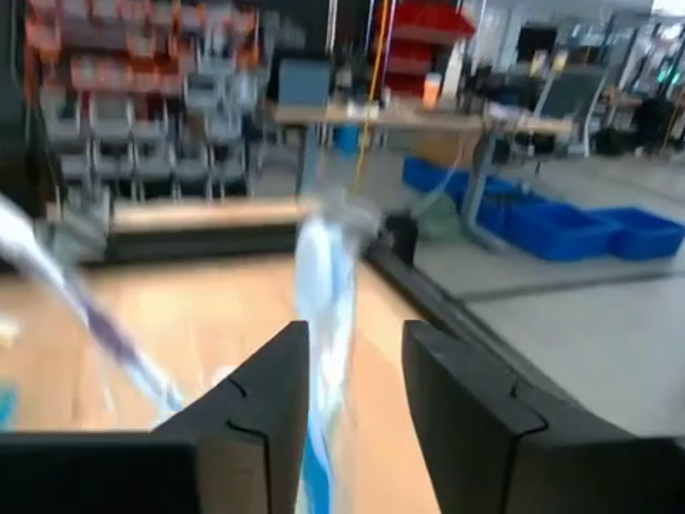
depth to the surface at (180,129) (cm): 192
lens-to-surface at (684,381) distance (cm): 187
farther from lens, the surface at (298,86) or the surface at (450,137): surface at (450,137)
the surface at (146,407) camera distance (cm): 30
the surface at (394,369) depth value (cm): 38
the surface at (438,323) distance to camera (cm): 43
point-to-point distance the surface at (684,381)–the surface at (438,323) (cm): 194
